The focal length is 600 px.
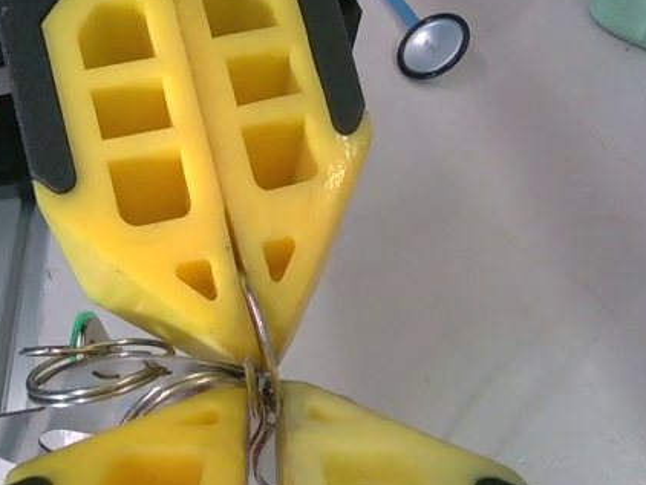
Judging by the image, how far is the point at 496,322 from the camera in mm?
275

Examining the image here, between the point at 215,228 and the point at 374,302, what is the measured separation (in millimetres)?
201

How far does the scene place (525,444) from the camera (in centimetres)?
24.5

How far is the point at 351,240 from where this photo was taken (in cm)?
29.9

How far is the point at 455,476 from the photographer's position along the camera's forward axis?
6.8 cm

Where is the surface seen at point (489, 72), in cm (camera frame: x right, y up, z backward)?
(10.1, 10.4, -37.4)

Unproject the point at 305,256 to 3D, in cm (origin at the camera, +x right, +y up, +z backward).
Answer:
(-0.3, -0.2, -8.8)

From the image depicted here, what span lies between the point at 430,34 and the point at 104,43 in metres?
0.313

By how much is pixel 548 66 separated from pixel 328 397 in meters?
0.347

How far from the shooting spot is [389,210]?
31.0cm

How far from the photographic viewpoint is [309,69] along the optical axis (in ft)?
0.303

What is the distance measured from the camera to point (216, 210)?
84 mm

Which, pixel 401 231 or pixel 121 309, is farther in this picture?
pixel 401 231

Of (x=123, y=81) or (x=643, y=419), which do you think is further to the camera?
(x=643, y=419)

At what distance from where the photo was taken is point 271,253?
0.088 metres

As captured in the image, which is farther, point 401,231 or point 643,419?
point 401,231

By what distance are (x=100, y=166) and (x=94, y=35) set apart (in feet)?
0.071

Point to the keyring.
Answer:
[114, 371]
